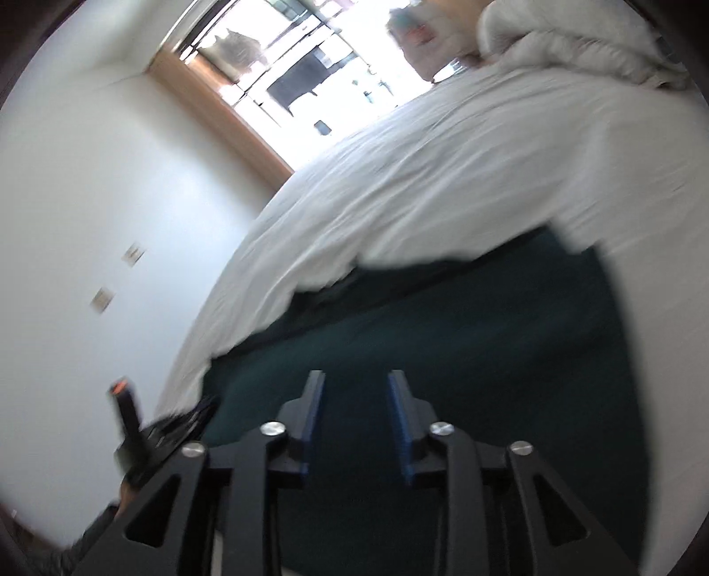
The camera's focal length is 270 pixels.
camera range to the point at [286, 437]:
73 millimeters
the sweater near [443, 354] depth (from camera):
168 millimeters
